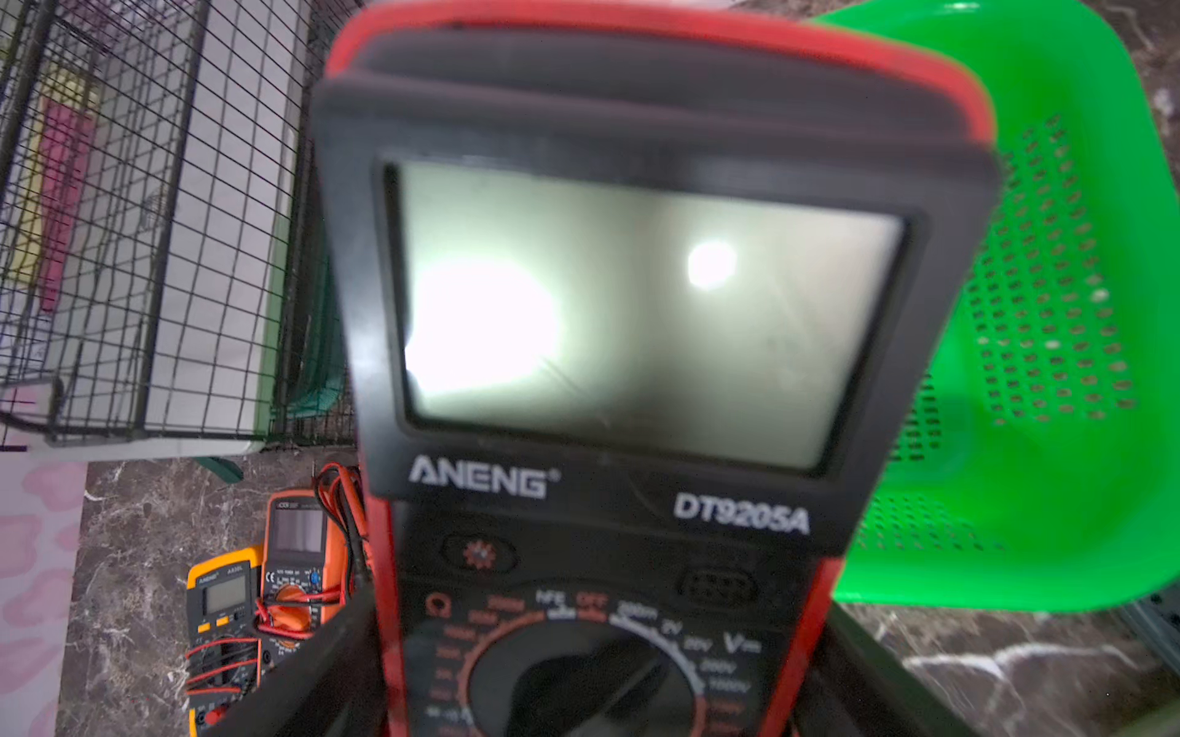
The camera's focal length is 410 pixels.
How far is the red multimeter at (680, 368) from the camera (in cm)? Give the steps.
True size ≈ 7.0 cm
Opposite edges: (350, 368), (924, 368)
Size in pixels = 924 - 350 = 574 px
Distance from the camera = focal length * true size / size in pixels = 410 * 7.0 / 574 = 5.0 cm
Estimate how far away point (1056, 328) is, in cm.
19.7
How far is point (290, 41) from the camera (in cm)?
24.6
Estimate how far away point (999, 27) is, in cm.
19.1
